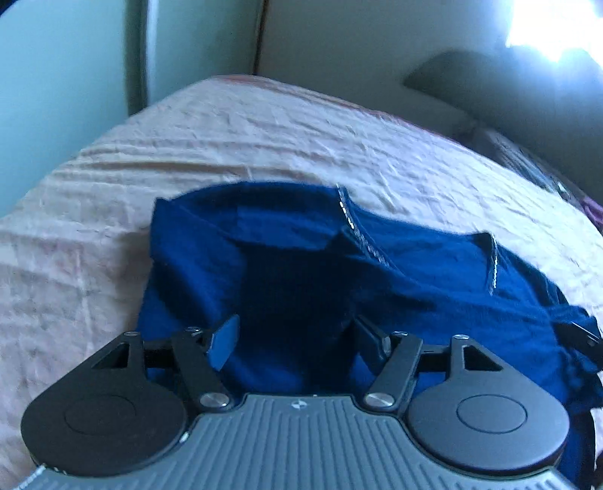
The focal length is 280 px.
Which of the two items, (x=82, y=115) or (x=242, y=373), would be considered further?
(x=82, y=115)

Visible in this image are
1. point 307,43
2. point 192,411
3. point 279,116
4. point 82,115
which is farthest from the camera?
point 307,43

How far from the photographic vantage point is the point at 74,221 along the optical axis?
0.181 metres

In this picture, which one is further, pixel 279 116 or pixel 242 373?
pixel 279 116

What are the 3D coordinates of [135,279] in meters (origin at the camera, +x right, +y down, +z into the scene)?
(-0.109, 0.019, 0.166)

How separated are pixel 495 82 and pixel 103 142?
4.948 feet

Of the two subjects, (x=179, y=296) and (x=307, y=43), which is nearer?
(x=179, y=296)

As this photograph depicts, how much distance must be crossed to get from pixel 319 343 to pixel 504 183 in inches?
20.88

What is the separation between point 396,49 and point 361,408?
1.411 metres

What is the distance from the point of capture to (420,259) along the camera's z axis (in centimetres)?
22.9

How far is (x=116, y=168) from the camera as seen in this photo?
0.237 metres

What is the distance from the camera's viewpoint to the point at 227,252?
18.4 centimetres

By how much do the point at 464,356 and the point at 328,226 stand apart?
16.0 centimetres

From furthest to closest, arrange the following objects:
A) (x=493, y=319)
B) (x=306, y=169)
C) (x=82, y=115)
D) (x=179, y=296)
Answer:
(x=82, y=115)
(x=306, y=169)
(x=493, y=319)
(x=179, y=296)

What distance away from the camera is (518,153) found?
0.786 m

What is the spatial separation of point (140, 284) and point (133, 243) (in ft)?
0.128

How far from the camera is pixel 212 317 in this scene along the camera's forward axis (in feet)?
0.495

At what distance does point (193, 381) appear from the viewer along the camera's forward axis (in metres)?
0.067

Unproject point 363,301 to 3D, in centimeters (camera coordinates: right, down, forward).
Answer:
(3.7, 2.8, 15.6)

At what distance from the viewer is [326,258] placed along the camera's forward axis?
0.159 m

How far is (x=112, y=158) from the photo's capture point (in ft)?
0.812

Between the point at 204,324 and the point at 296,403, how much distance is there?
10.3 centimetres

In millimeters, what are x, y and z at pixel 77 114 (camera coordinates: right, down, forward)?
(-518, -324, 443)
